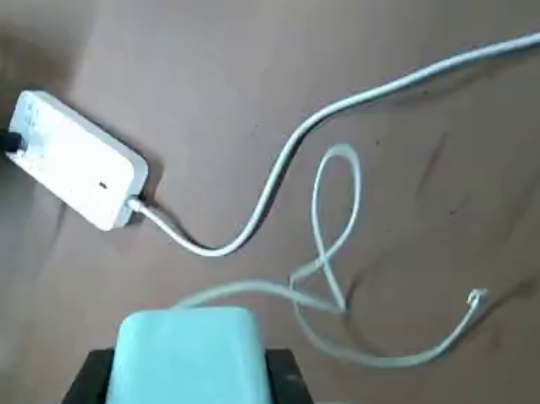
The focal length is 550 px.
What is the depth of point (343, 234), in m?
0.500
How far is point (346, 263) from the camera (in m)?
0.502
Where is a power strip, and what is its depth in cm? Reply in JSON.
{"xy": [69, 155], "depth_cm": 60.2}
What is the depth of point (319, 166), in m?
0.502
